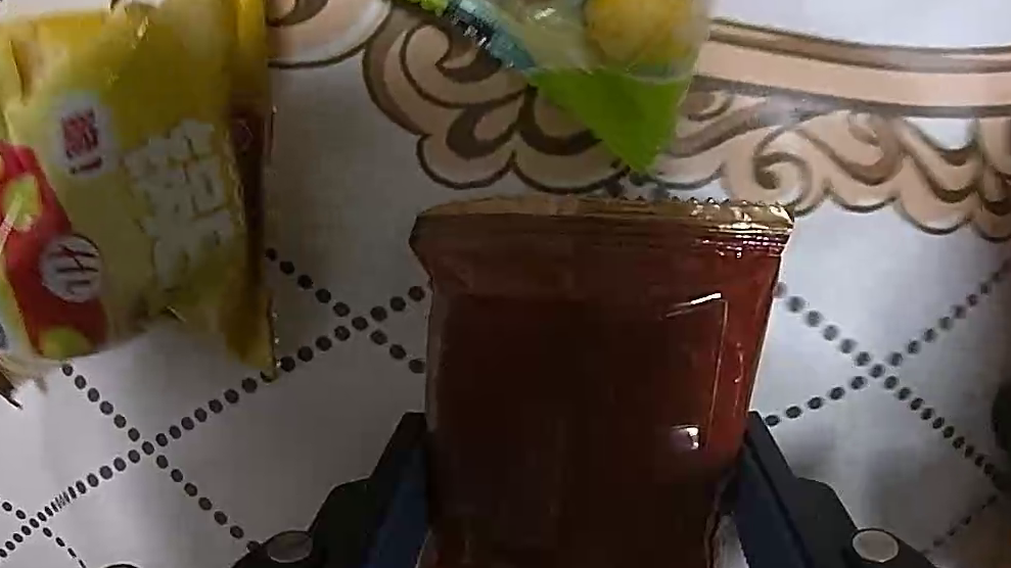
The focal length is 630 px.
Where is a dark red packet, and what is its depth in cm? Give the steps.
Position in the image: (593, 348)
Edges: (426, 408), (743, 421)
Span in the image = sqrt((743 - 426)^2 + (421 - 408)^2) = 317 px
Physical span ≈ 5.0 cm
Depth = focal length * physical span / span in the image = 630 * 5.0 / 317 = 9.9 cm
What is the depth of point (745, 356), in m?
0.09
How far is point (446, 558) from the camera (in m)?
0.10
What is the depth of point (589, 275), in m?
0.09
